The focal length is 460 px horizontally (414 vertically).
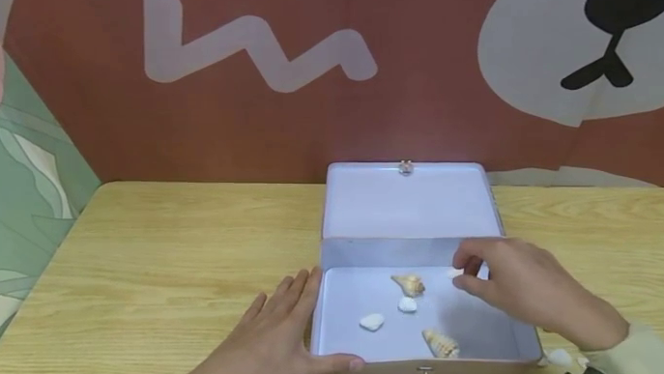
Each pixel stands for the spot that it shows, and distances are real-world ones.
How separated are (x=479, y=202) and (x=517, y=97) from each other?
17.3cm

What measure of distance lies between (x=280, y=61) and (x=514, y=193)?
0.425 m

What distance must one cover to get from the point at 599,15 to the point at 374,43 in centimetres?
26.6

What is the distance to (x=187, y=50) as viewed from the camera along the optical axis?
57.4 cm

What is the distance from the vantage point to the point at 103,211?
761mm

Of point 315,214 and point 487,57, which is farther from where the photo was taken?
point 315,214

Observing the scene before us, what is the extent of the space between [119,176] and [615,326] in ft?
2.445

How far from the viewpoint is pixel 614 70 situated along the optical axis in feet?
1.827

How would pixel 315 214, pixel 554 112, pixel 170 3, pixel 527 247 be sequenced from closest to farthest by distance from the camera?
1. pixel 527 247
2. pixel 170 3
3. pixel 554 112
4. pixel 315 214

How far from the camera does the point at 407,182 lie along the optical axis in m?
0.694

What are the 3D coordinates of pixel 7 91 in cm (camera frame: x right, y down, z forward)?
(-38.8, -12.9, 59.7)

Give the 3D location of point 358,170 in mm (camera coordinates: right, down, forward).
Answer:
(43, -30, 724)

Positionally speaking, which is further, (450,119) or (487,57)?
(450,119)

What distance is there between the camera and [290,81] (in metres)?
0.601

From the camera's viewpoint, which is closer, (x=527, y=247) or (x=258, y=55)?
(x=527, y=247)

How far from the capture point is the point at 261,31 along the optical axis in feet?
1.783

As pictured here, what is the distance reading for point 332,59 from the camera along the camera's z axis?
1.879 feet

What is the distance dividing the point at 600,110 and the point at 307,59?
1.330ft

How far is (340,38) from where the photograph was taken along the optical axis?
1.800 ft

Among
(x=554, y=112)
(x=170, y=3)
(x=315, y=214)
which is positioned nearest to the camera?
(x=170, y=3)

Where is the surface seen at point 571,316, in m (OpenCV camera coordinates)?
(0.204, 0.122, 0.371)

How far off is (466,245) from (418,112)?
249 millimetres

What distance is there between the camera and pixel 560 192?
2.317 feet
